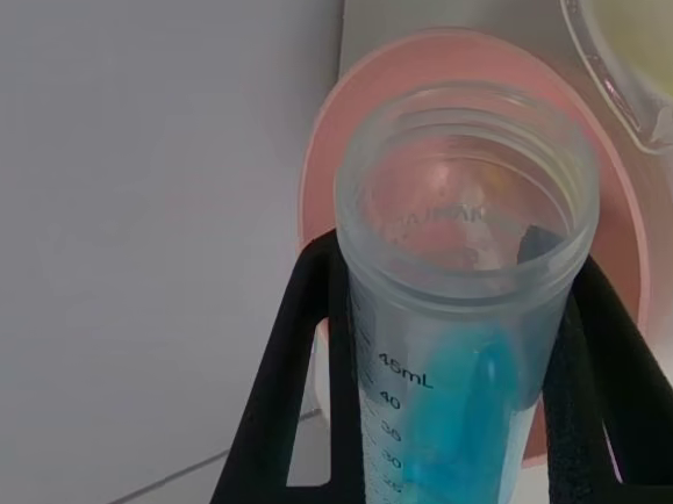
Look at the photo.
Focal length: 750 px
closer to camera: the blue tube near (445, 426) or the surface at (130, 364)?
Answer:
Between the blue tube near (445, 426) and the surface at (130, 364), the lens is nearest to the blue tube near (445, 426).
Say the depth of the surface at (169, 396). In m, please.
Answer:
In this image, the depth of the surface at (169, 396) is roughly 0.374 m.
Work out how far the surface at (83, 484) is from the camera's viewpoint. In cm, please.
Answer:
Along the camera's viewing axis, the surface at (83, 484) is 35.5 cm out.
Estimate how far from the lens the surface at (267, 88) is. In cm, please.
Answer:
The surface at (267, 88) is at a depth of 35.2 cm.
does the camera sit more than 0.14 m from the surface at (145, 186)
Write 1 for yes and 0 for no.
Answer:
1
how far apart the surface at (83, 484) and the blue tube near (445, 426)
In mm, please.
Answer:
In the real scene, the surface at (83, 484) and the blue tube near (445, 426) are separated by 289 mm, point to point.
